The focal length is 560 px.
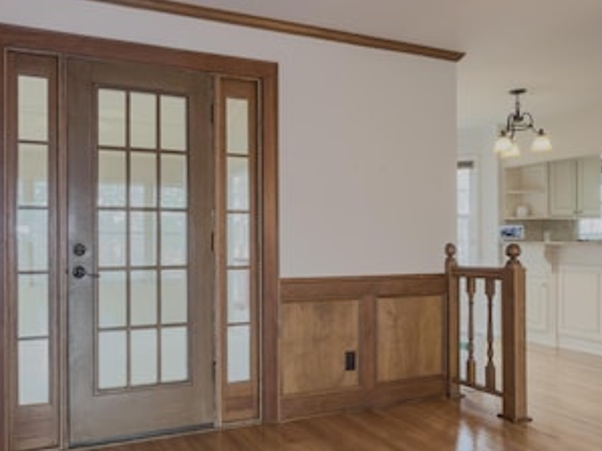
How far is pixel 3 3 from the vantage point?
2.70m

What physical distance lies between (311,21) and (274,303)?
1.75m

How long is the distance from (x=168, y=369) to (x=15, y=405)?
834mm

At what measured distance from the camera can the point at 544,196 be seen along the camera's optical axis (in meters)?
7.23

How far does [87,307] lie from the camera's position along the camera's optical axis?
290cm

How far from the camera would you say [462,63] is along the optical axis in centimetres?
459

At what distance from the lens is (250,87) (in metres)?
3.49

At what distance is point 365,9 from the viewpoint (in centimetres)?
342

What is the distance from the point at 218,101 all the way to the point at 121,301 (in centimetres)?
130

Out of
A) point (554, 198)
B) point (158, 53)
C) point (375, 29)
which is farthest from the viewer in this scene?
point (554, 198)

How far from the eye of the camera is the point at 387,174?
399 centimetres

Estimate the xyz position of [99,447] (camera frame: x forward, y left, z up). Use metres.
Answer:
(2.89, 1.10, -1.20)

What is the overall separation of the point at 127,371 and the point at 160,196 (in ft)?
3.28

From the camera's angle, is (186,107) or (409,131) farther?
(409,131)

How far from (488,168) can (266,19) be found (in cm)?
425

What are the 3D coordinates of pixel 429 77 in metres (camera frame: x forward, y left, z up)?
(4.20, -0.88, 1.05)

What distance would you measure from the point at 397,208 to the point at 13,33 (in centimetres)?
262

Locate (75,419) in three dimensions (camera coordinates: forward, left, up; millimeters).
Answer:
(2854, 1216, -1040)

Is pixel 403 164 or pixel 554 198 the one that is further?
pixel 554 198

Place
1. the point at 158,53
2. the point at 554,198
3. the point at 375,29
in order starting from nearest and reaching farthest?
1. the point at 158,53
2. the point at 375,29
3. the point at 554,198

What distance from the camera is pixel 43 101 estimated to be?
9.23 feet

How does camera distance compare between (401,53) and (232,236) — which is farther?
(401,53)

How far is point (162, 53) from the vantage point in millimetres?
3129
